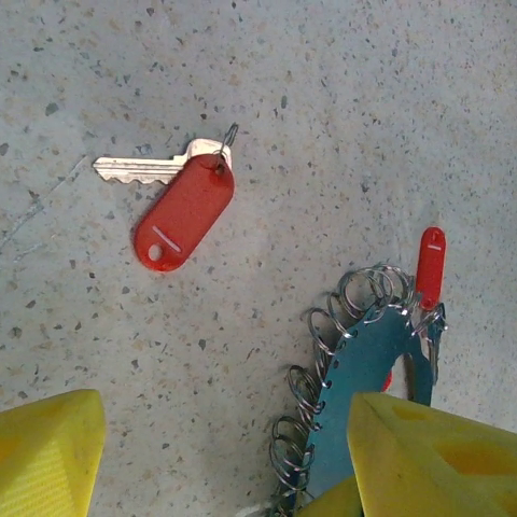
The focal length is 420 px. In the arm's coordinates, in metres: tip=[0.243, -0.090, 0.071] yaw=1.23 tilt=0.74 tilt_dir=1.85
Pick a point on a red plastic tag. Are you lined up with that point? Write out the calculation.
Red plastic tag: at (184, 215)
Going straight down, the gripper lands at: (119, 348)
Gap right in the picture: about 0.024 m
Gap up in the picture: about 0.044 m
Picture right, in the arm's axes = (cos(yaw), sin(yaw)) = (cos(1.23), sin(1.23)) = (0.334, 0.942)
Picture up, in the arm's axes = (-sin(yaw), cos(yaw)) = (-0.942, 0.334)
Move = gap right * picture right + gap up * picture up = 0.024 * (0.334, 0.942) + 0.044 * (-0.942, 0.334) = (-0.033, 0.037) m
New position = tip + move = (0.243, -0.090) + (-0.033, 0.037) = (0.210, -0.053) m
Distance to move = sqrt((-0.033)^2 + 0.037^2) = 0.050 m
Lined up (within 0.02 m)? 0.050 >= 0.02, so no
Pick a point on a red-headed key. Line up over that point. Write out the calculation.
Red-headed key: at (429, 267)
Going straight down, the gripper lands at: (119, 348)
Gap right in the picture: about 0.189 m
Gap up in the picture: about 0.017 m
Picture right, in the arm's axes = (cos(yaw), sin(yaw)) = (cos(1.23), sin(1.23)) = (0.334, 0.942)
Picture up, in the arm's axes = (-sin(yaw), cos(yaw)) = (-0.942, 0.334)
Move = gap right * picture right + gap up * picture up = 0.189 * (0.334, 0.942) + 0.017 * (-0.942, 0.334) = (0.047, 0.184) m
New position = tip + move = (0.243, -0.090) + (0.047, 0.184) = (0.290, 0.094) m
Distance to move = sqrt(0.047^2 + 0.184^2) = 0.190 m
Lined up to begin with (within 0.02 m)? 0.190 >= 0.02, so no
